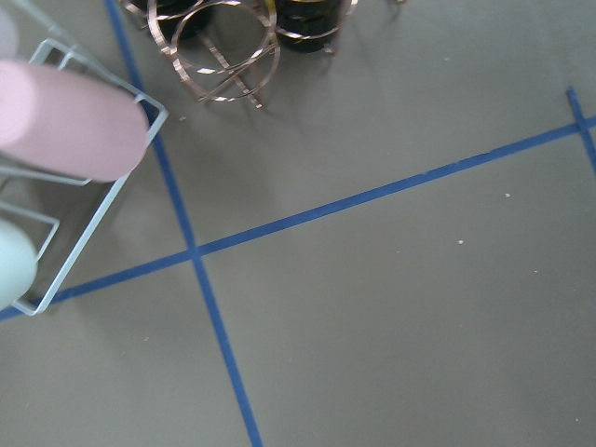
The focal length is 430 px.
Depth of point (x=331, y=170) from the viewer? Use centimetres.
41.3

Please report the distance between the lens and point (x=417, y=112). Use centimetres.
41.8

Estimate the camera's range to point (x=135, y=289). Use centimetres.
40.3

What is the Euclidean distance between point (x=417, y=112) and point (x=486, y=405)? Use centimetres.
28.6

